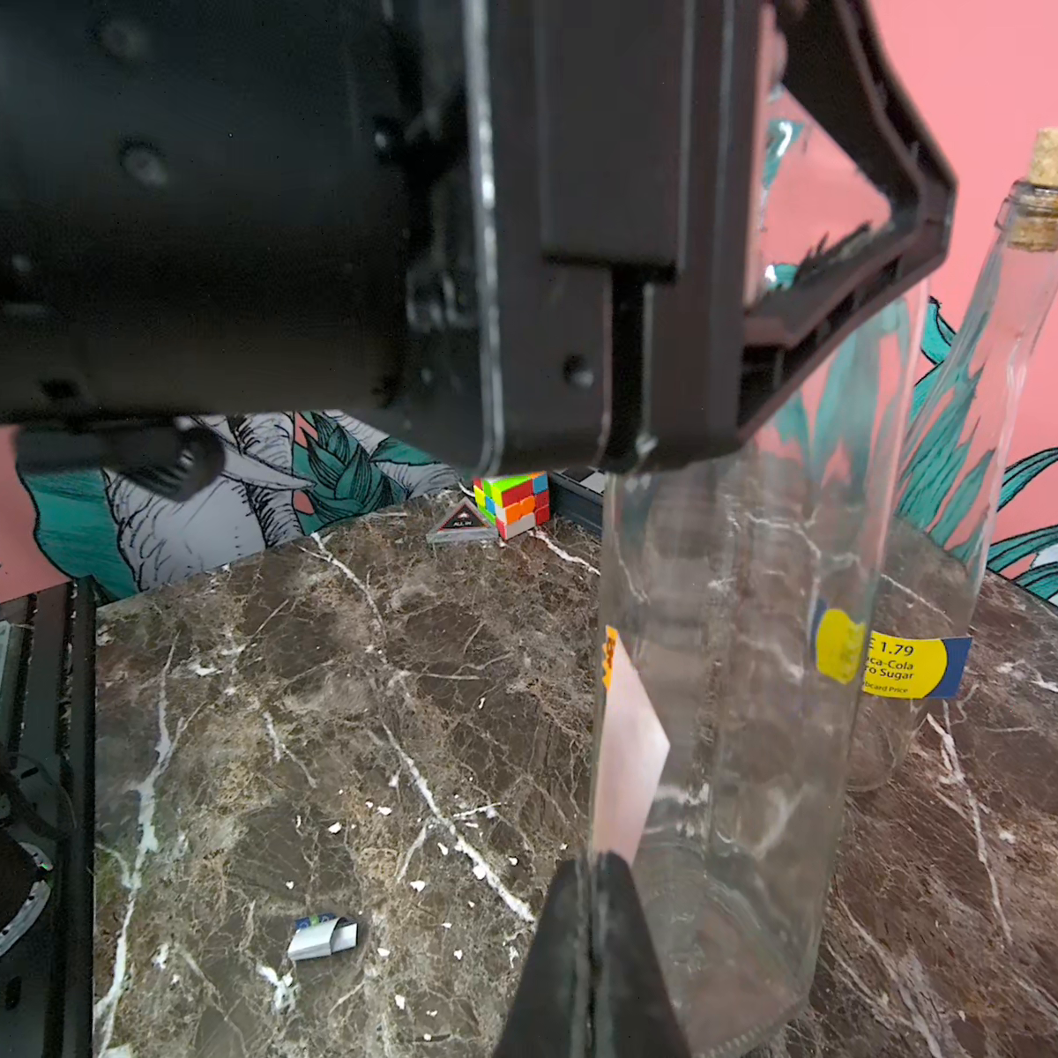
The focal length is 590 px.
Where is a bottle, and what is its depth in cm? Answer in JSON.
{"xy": [971, 391], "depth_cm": 25.8}
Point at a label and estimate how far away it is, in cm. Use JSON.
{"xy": [912, 666], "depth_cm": 31.2}
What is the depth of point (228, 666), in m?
0.477
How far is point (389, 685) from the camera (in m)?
0.459
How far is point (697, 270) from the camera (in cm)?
6.1
